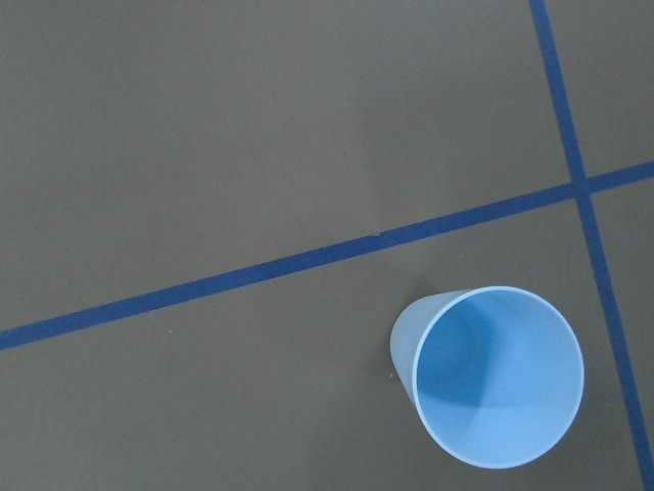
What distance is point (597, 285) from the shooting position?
29.8 cm

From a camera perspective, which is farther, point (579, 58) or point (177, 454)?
point (579, 58)

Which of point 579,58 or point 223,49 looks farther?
point 579,58

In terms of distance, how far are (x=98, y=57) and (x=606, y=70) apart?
0.305 m

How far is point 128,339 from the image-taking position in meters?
0.267

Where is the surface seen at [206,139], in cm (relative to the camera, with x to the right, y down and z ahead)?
(-6.9, -6.2, 27.1)

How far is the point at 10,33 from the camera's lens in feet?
0.850

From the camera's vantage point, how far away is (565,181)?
11.61 inches

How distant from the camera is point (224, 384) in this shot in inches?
10.74

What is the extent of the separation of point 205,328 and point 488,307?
6.24 inches

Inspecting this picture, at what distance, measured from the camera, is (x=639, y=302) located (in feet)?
0.987

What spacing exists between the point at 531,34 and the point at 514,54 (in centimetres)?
1.7

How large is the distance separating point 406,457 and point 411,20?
26.2 centimetres

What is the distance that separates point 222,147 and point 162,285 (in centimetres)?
8.5

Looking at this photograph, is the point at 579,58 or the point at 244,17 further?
the point at 579,58

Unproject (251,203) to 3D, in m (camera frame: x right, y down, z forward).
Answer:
(-0.043, -0.026, 0.274)

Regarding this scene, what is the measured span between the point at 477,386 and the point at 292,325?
0.111m

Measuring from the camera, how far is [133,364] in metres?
0.267

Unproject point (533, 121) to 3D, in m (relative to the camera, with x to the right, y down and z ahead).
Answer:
(0.128, -0.078, 0.292)

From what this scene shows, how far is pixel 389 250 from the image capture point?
0.283 meters

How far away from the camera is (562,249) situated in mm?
295
